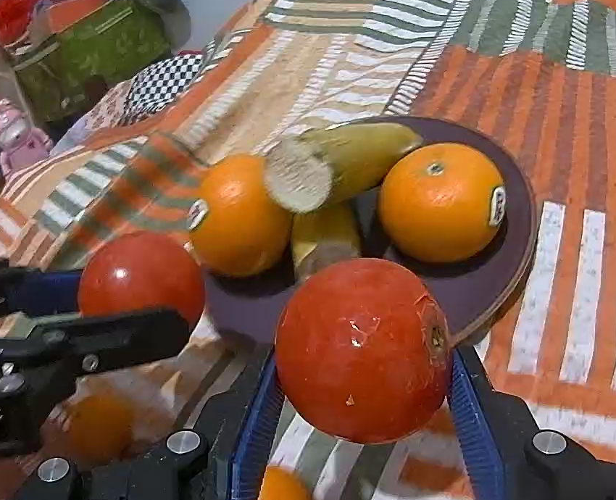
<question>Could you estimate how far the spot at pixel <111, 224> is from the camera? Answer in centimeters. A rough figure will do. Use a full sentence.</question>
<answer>From the lens, the spot at pixel <111, 224> is about 33 centimeters away.</answer>
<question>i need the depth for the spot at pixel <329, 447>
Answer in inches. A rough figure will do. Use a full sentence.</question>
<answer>The distance from the camera to the spot at pixel <329, 447> is 7 inches.</answer>
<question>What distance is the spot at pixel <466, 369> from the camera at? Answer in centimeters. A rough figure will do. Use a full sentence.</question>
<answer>Measured from the camera, the spot at pixel <466, 369> is 10 centimeters away.</answer>
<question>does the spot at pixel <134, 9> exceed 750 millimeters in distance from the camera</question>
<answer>yes</answer>
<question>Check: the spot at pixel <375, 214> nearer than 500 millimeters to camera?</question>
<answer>yes</answer>
